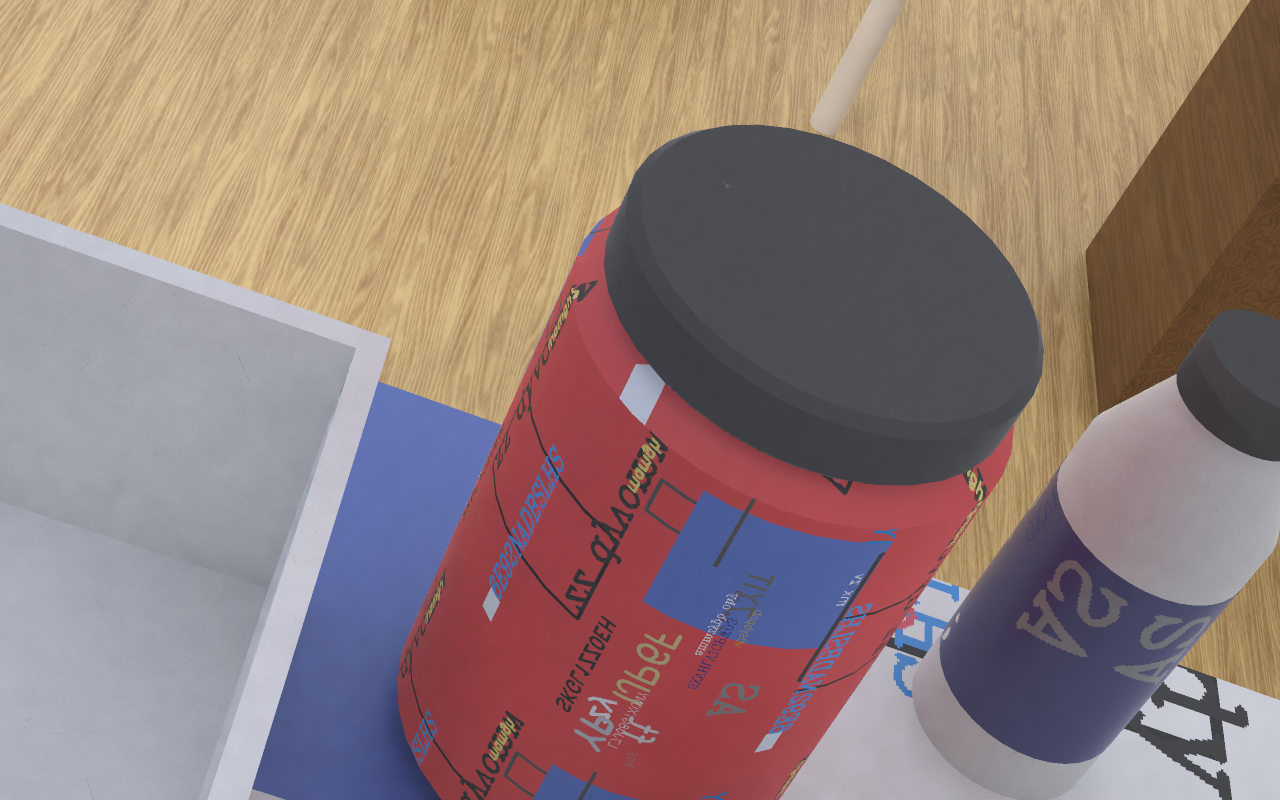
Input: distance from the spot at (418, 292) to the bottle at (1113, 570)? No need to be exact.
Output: 1170 mm
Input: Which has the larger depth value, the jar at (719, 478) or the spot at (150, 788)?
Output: the spot at (150, 788)
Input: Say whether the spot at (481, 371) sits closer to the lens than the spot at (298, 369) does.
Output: no
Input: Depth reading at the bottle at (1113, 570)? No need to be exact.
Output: 424 mm
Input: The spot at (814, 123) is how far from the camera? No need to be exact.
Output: 1920 mm
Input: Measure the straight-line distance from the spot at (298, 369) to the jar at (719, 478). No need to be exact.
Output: 100 mm
